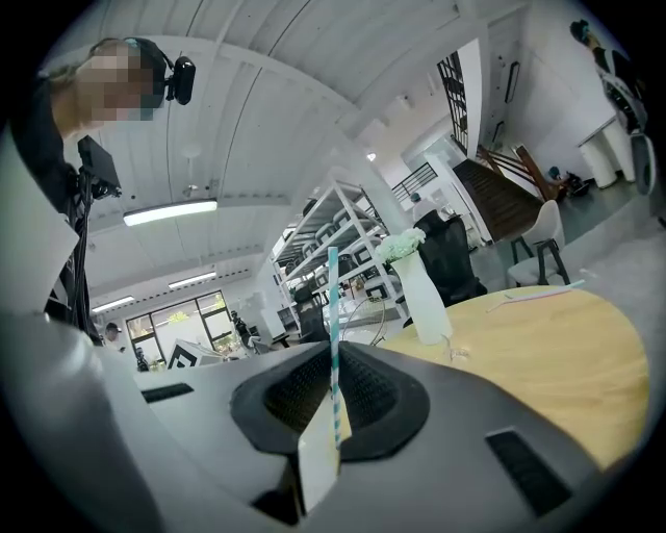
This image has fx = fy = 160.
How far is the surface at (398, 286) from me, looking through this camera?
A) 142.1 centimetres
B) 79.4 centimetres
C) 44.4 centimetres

A

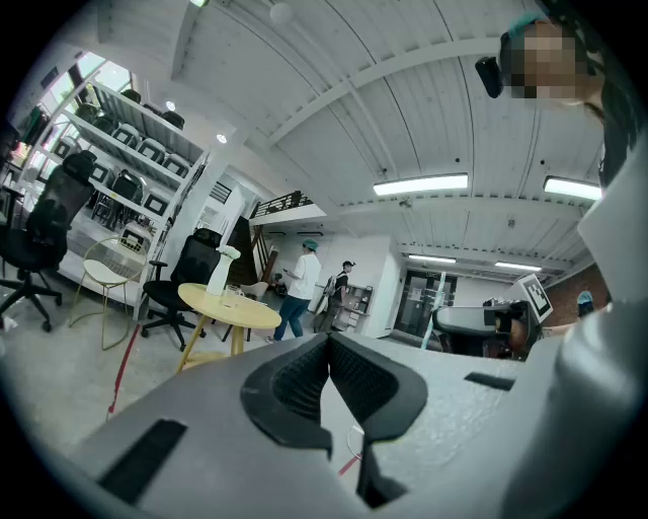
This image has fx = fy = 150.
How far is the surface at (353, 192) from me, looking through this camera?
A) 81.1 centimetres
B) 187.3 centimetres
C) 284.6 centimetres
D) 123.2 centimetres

C

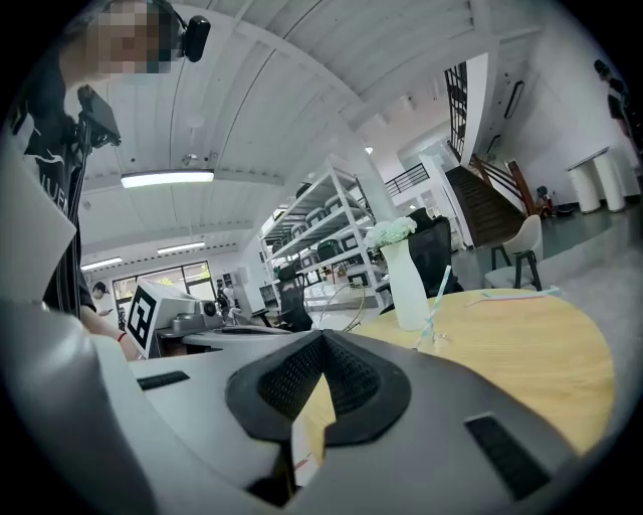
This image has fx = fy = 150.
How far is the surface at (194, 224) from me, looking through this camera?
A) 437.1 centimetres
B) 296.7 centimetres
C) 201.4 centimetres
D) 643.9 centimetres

B

